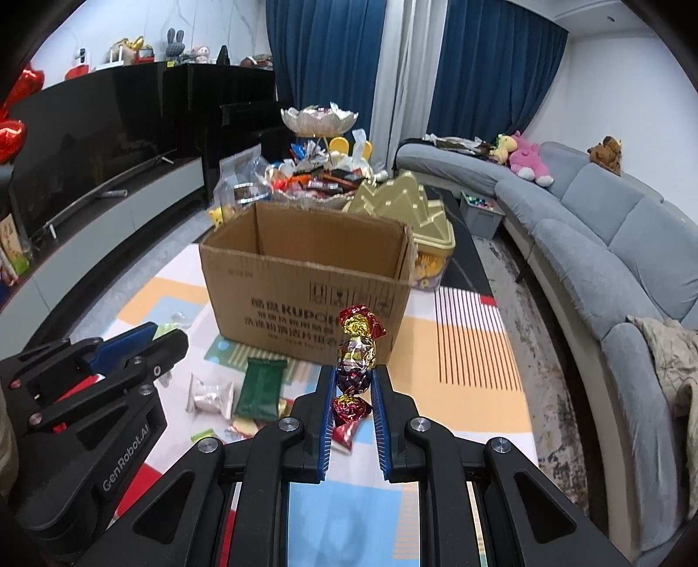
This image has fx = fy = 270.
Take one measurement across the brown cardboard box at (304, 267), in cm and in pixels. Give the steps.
True span ≈ 20.5 cm
Edges: (292, 356), (313, 209)
Apparent span = √((313 - 292)² + (356 - 209)²) = 148 px
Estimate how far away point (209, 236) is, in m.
0.28
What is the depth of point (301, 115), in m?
0.50
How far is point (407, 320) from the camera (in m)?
0.43
